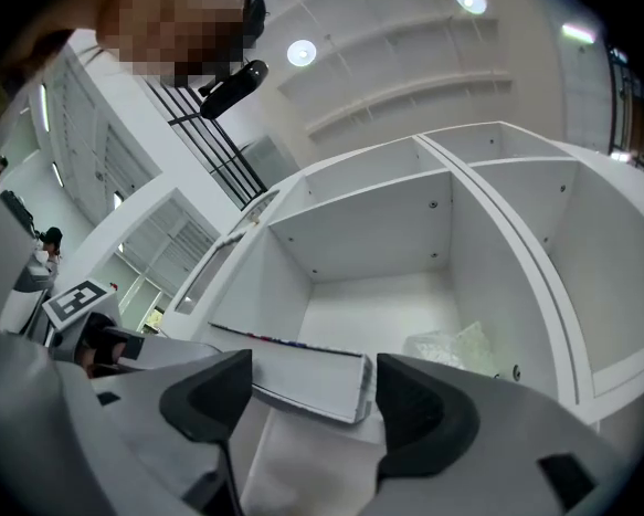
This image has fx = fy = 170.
The range from the camera to the spot at pixel (x=437, y=325) is 288 mm.
The range from the camera to the spot at pixel (x=276, y=233) is 406 mm.
The range from the camera to the spot at pixel (x=320, y=318) is 435 mm.
The range from the camera to the spot at pixel (x=235, y=399) is 59 mm.
The range from the camera to the spot at pixel (x=433, y=294) is 336 mm.
The range from the camera to the spot at pixel (x=274, y=366) is 114 mm.
The Euclidean distance from the spot at pixel (x=433, y=294) to the spot at pixel (x=320, y=318) measures 286 mm.
